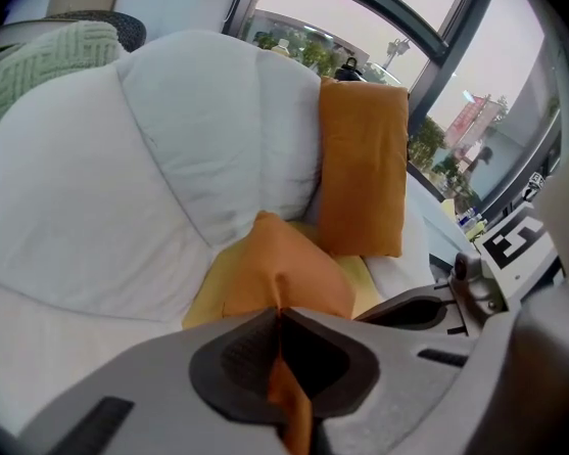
Pixel x=399, y=119 vs pixel x=150, y=143: is the first one farther from the camera? Return a boolean.
true
Would pixel x=214, y=180 be more than 31 cm from the camera in this shot? Return a boolean.
false
Please compute the straight-line distance between pixel x=399, y=119 and the backrest at x=209, y=150.
around 32.0 cm
Estimate how far from the lens the backrest at x=209, y=150 is.
around 19.5 cm
how far pixel x=264, y=196 from pixel x=214, y=180
around 11.2 cm
